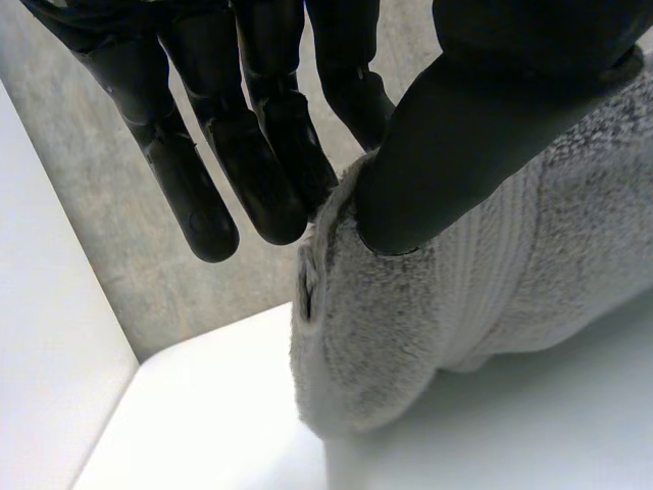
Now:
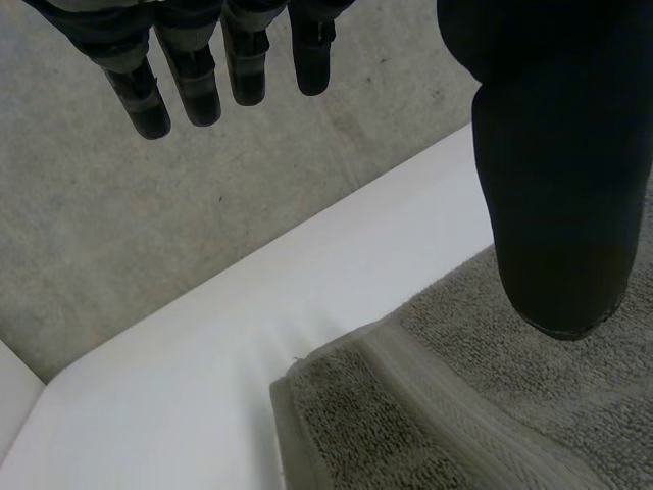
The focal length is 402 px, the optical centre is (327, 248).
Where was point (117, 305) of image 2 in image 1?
[212, 306]
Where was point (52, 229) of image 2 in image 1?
[176, 229]
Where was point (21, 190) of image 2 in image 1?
[161, 192]
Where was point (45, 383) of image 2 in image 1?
[140, 362]
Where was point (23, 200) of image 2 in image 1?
[161, 201]
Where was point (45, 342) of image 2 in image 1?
[146, 326]
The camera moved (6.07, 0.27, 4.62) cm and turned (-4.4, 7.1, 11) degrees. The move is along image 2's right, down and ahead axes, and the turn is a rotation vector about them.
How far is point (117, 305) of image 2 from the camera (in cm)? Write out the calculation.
In image 1: (212, 306)
Lens distortion: small
With the camera's turn undone = (212, 306) rotated by (4.4, -7.1, -11) degrees = (169, 303)
Shift in x = 169 - 117 = 52 px
Pixels from centre = 169 - 327 = -158 px
Depth = (focal length * move right - pixels from centre * move ahead) / shift = (402 * 6.07 - (-158) * 4.62) / 52 = (2440.14 - (-729.96)) / 52 = 3170.1 / 52 = 61.0 cm
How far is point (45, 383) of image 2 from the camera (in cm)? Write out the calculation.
In image 1: (140, 362)
Lens distortion: small
With the camera's turn undone = (140, 362) rotated by (4.4, -7.1, -11) degrees = (105, 375)
Shift in x = 105 - 45 = 60 px
Pixels from centre = 105 - 327 = -222 px
Depth = (focal length * move right - pixels from centre * move ahead) / shift = (402 * 6.07 - (-222) * 4.62) / 60 = (2440.14 - (-1025.64)) / 60 = 3465.78 / 60 = 57.8 cm
